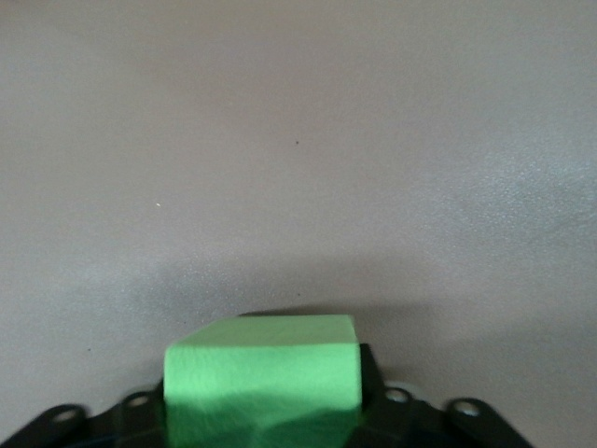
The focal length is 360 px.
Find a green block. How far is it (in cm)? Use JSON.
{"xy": [270, 382], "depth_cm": 10.7}
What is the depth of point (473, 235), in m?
0.158
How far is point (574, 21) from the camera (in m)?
0.156
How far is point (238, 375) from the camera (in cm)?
10.8
